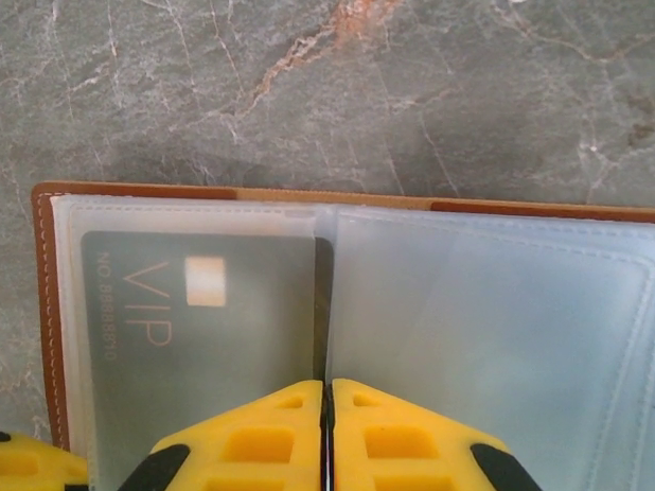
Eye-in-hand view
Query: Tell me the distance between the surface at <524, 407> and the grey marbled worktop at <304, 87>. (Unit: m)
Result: Roughly 0.081 m in a straight line.
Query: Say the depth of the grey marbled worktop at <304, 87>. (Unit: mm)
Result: Close to 90 mm.
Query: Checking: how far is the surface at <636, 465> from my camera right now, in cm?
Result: It's 8.1 cm away.
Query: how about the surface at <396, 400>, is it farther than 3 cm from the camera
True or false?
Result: true
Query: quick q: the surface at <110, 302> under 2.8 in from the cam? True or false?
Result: false
